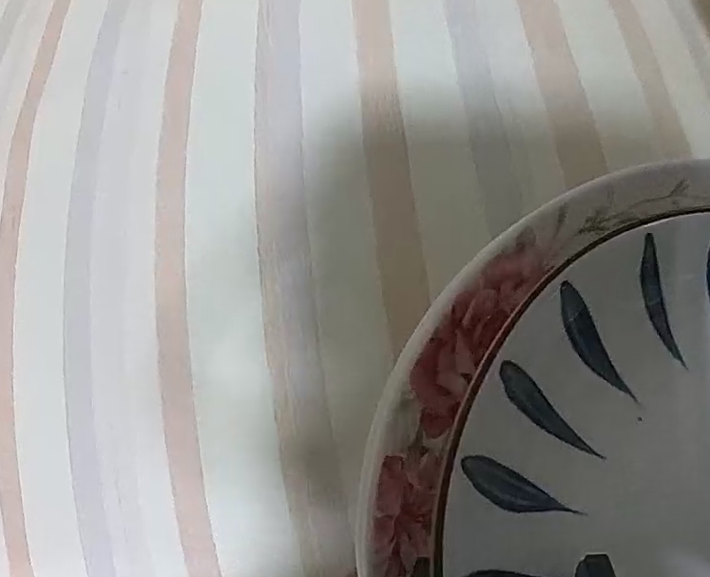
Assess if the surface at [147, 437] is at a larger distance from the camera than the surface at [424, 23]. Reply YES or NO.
NO
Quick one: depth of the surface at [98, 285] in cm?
Its depth is about 22.6cm.
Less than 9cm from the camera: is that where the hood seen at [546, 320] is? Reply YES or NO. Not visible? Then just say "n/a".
n/a
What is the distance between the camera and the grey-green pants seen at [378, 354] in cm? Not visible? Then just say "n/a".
n/a
